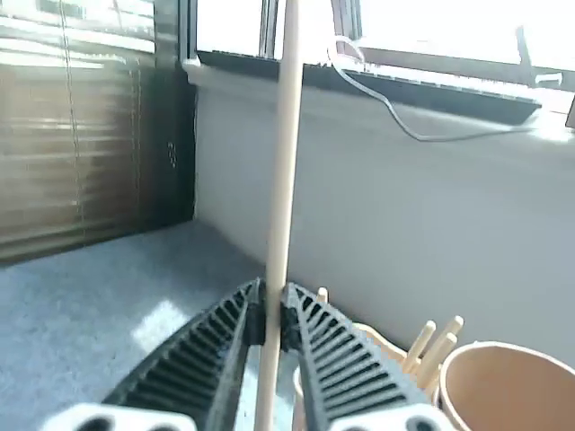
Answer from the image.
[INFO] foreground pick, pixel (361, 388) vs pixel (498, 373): Pixel (361, 388).
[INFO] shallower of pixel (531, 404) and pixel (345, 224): Pixel (531, 404).
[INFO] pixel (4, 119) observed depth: 535 mm.
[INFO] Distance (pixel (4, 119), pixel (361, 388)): 626 mm.
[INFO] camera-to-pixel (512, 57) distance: 659 mm.
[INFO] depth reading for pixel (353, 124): 493 mm.
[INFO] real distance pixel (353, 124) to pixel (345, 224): 132 mm.
